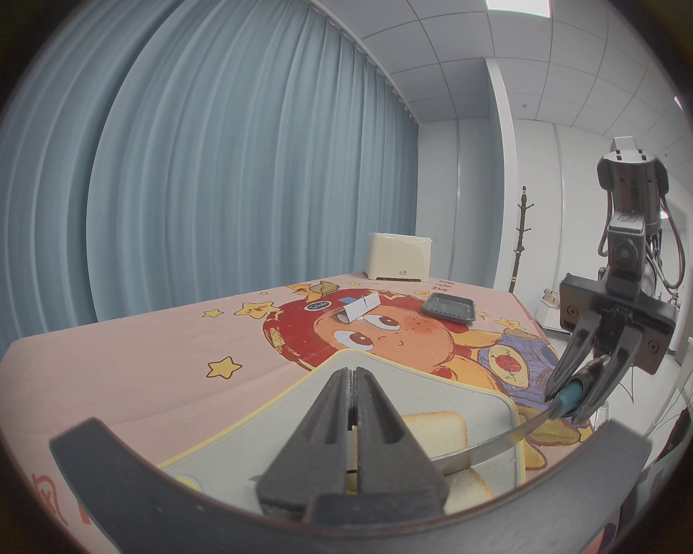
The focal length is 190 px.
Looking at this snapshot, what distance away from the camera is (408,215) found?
2451 millimetres

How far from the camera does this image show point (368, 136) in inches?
56.36

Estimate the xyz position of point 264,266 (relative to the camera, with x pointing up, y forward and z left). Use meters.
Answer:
(0.052, 0.938, 0.428)

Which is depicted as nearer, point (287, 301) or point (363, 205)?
point (287, 301)

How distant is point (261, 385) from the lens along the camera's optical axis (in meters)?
0.150

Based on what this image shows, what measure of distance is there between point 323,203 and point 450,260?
2.158 m

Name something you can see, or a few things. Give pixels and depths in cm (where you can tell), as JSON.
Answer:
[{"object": "blade", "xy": [490, 447]}, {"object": "bread", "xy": [438, 434], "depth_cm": 8.7}, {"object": "toaster", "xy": [399, 256], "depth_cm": 62.0}, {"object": "dark shallow tray", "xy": [449, 308]}]

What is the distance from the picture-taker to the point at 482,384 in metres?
0.156

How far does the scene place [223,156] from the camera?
0.659 meters

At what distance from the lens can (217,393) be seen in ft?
0.423

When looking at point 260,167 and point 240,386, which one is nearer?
point 240,386

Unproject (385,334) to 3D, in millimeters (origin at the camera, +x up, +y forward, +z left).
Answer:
(-87, 269, -59)

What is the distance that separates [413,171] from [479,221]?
3.828ft

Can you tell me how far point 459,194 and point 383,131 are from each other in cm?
145.6

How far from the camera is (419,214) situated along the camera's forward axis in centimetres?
268.6

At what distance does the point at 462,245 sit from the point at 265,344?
9.361ft

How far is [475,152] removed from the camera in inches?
80.30

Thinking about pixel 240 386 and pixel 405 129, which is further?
pixel 405 129
